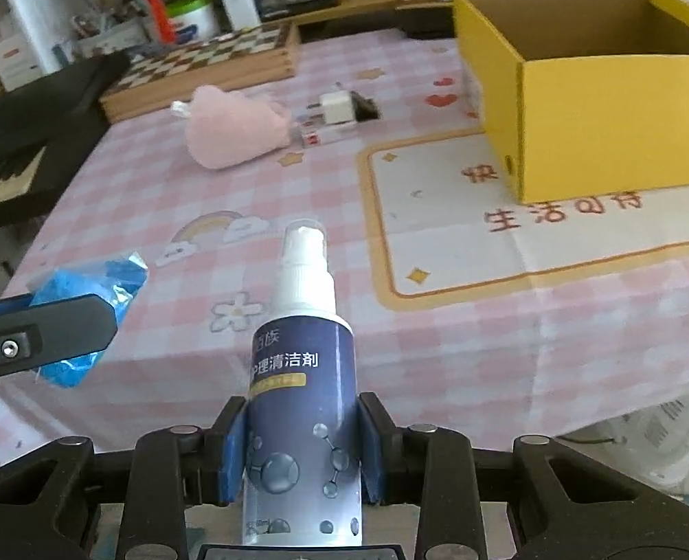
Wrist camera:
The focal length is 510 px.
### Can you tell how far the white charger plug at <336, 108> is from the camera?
about 47.8 centimeters

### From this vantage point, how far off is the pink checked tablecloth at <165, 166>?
about 53.7 centimeters

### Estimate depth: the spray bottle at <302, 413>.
about 12.3 centimeters

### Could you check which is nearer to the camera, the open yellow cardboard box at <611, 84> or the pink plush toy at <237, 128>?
the open yellow cardboard box

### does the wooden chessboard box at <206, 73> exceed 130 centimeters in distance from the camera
no

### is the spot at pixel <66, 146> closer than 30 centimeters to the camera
no

